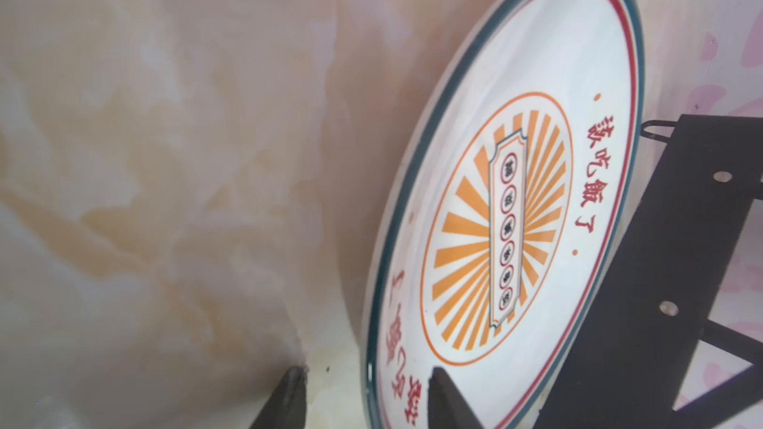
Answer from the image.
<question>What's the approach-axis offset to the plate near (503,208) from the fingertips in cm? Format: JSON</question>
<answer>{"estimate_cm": 6.4}</answer>
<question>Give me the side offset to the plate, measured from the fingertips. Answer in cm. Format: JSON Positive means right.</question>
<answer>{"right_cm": 6.2}</answer>
